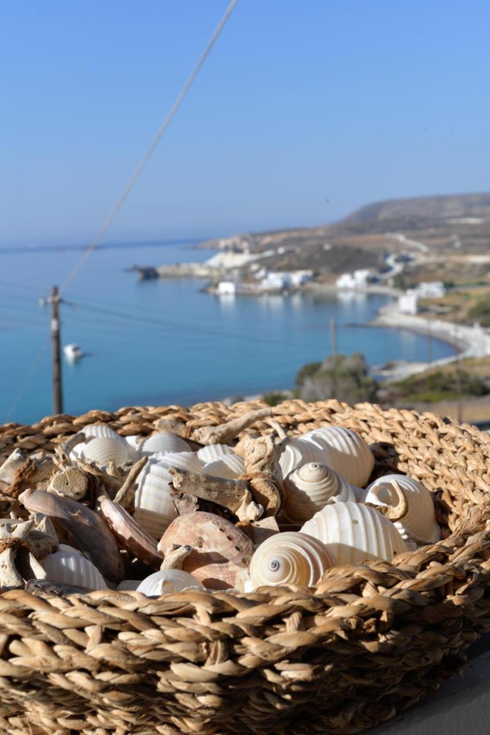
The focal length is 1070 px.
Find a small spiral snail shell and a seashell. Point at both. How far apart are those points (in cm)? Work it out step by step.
Small spiral snail shell: at (290, 560), depth ≈ 83.3 cm
Seashell: at (356, 533), depth ≈ 90.2 cm
Gap across the image ≈ 5.9 cm
Depth gap = 90.2 - 83.3 = 6.9 cm
Distance = √(gap across the image² + depth gap²) = √(5.9² + 6.9²) = 9.1 cm
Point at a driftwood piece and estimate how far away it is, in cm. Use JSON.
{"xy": [218, 491], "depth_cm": 98.5}
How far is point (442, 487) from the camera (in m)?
1.080
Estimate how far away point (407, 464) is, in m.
1.158
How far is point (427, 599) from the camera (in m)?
0.744
